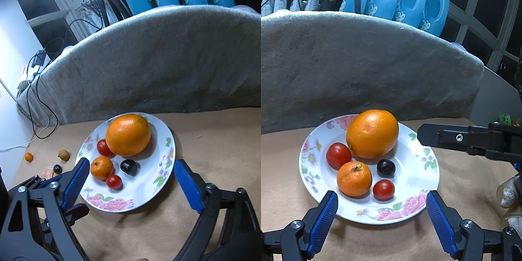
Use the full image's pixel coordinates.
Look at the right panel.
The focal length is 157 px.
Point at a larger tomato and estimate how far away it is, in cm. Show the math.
Pixel: (339, 154)
Edges: (327, 162), (348, 147)
Size in the image = √((348 − 327)² + (162 − 147)²) = 26 px
Actual size ≈ 3.2 cm
Depth = focal length × actual size / size in the image = 157 × 3.2 / 26 = 19.3 cm
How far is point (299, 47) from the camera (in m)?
0.15
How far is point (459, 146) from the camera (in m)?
0.11
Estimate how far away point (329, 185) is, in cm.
16.8
